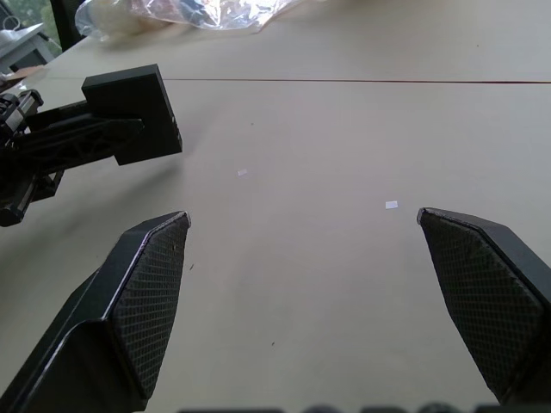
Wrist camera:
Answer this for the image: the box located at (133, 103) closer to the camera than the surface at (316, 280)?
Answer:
Nope
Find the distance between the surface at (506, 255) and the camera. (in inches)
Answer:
2.6 in
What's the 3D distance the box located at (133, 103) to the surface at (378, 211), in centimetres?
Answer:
14.9 cm
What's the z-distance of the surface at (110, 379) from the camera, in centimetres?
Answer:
6.0 cm
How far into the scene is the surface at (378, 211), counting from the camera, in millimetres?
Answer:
154 mm
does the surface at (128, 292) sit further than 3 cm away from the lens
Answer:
Yep
